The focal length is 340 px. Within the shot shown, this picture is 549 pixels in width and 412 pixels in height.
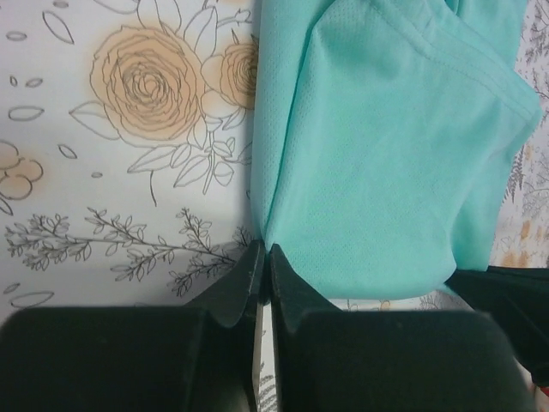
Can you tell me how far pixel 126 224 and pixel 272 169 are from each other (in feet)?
0.200

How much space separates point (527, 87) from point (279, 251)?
0.818ft

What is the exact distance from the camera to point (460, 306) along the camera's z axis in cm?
28.0

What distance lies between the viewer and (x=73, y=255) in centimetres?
11.1

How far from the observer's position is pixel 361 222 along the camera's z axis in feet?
0.577

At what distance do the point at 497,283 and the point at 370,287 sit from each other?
0.112 meters

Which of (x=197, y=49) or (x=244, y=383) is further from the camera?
(x=197, y=49)

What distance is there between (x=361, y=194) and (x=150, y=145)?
108 millimetres

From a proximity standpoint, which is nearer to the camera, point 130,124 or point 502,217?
point 130,124

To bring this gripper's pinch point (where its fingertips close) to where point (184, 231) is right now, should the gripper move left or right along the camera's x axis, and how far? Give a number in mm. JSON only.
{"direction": "left", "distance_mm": 31}

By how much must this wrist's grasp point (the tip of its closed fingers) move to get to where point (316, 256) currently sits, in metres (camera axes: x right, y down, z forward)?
(0.025, 0.005, 0.012)

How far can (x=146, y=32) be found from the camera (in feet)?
0.376

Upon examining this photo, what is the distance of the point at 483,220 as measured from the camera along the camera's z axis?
23.1cm

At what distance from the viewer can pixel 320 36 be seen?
148mm

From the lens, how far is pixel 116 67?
111 millimetres

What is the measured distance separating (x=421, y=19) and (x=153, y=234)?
0.179m

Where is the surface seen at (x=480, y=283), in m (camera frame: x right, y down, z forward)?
(0.149, 0.052, 0.233)

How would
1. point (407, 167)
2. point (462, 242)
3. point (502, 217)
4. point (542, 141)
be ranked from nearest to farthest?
point (407, 167)
point (462, 242)
point (502, 217)
point (542, 141)

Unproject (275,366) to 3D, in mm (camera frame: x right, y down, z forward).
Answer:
(1, 25, 52)

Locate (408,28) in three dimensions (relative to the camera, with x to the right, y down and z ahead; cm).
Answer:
(7.5, -9.5, 17.6)

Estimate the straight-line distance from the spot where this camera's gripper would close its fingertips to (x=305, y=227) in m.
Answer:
0.023

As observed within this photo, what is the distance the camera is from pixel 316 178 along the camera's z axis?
6.25 inches

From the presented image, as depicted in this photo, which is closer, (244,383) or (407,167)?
(244,383)

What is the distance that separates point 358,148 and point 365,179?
1.7cm

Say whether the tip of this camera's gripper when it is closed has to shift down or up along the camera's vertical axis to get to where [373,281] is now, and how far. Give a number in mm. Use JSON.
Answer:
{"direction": "down", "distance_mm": 21}

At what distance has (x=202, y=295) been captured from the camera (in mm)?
86

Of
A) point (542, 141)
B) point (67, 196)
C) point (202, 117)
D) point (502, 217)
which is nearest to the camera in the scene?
point (67, 196)
